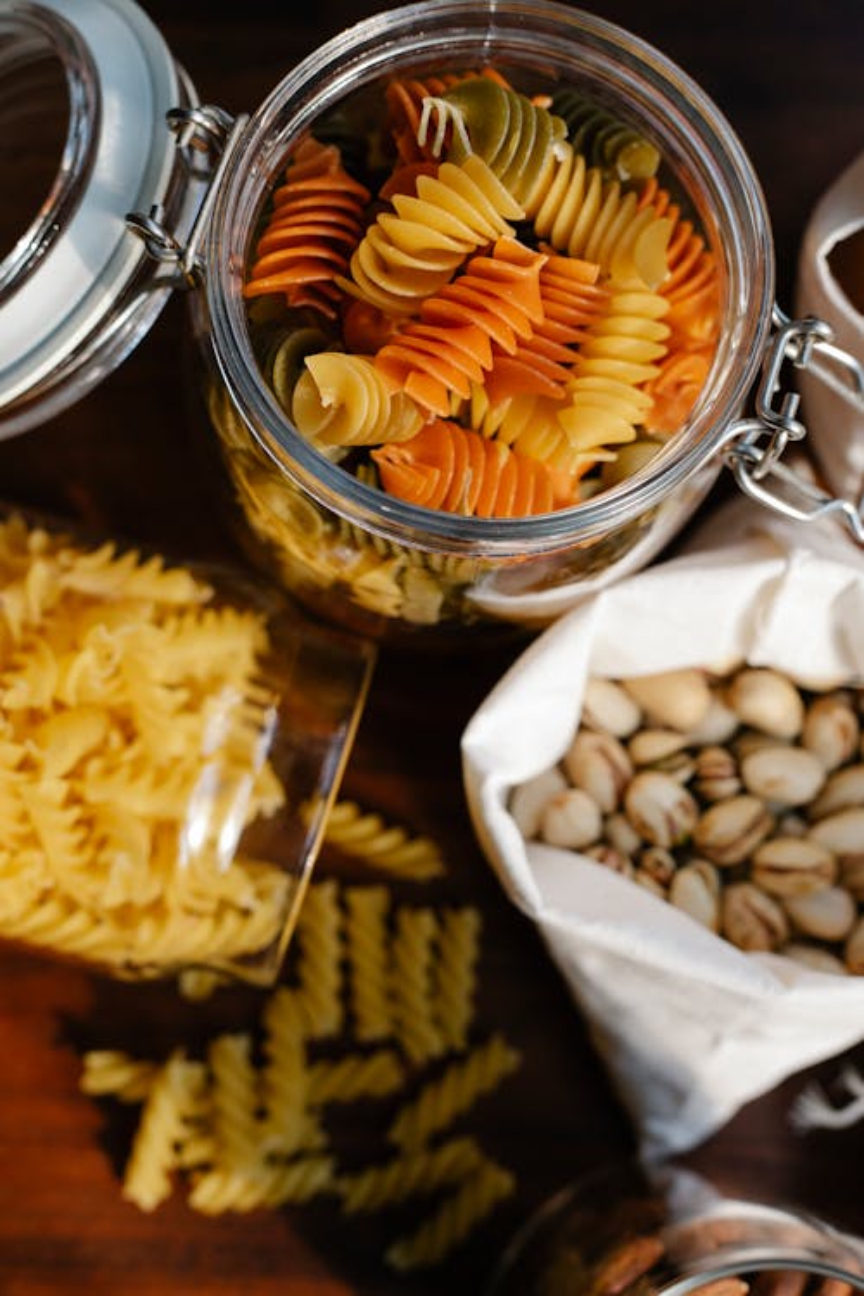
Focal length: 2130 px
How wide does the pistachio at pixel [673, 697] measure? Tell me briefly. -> Somewhere near 13 mm.
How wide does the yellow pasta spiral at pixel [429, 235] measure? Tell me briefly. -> Somewhere near 18 mm.
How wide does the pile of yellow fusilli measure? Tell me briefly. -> Somewhere near 90 mm.
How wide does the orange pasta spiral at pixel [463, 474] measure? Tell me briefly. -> Somewhere near 15 mm.
